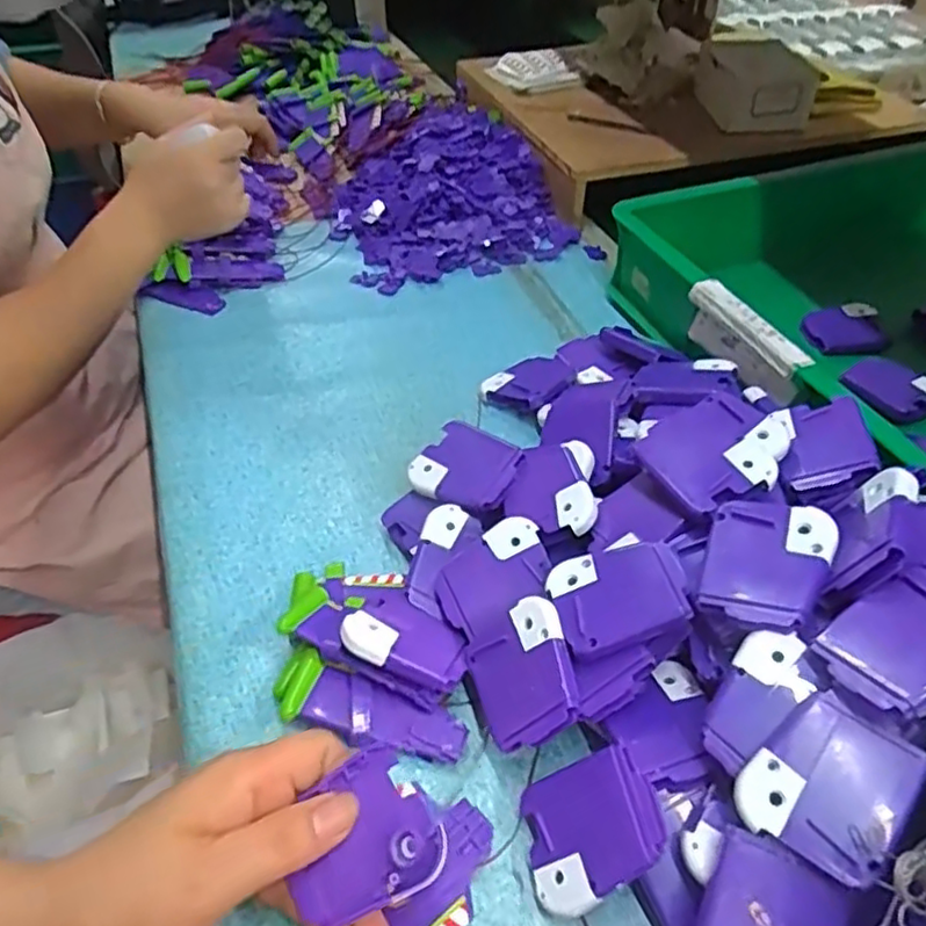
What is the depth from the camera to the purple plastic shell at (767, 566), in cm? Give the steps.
Edge pixels: (702, 565), (831, 565)
Actual size across the view ≈ 5.8 cm
Apparent size = 831 − 702 = 129 px
Focal length ≈ 720 px
Depth = focal length × actual size / apparent size = 720 × 5.8 / 129 = 32.4 cm
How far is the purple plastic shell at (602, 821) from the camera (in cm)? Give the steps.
Edge pixels: (530, 867), (658, 801)
Actual size across the view ≈ 6.0 cm
Apparent size = √((658 − 530)² + (867 − 801)²) = 144 px
Depth = focal length × actual size / apparent size = 720 × 6.0 / 144 = 30.0 cm
